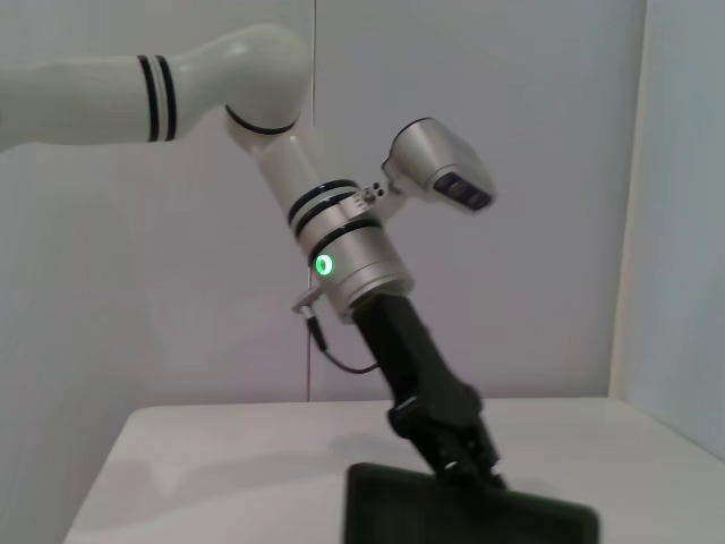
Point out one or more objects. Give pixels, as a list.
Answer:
- case (465, 516)

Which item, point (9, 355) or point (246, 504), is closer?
point (246, 504)

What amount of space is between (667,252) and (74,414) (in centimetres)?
68.0

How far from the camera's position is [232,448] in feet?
2.166

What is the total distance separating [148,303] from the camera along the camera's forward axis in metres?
0.761

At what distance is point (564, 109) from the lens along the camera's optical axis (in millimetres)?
800

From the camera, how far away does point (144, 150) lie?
0.729 metres

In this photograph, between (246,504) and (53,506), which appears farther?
(53,506)

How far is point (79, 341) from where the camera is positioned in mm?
757

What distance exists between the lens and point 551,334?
85.1 cm

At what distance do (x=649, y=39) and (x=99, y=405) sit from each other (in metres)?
0.747

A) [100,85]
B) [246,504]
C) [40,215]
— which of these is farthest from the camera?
[40,215]

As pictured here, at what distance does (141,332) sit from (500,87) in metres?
0.488

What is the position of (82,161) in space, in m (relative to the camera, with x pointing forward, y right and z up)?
(0.722, -0.300, 0.117)

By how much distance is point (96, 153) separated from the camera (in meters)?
0.723

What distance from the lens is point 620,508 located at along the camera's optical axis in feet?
1.842

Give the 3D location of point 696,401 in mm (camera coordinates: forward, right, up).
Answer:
(716, 337, -132)

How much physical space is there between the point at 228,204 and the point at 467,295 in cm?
29.9
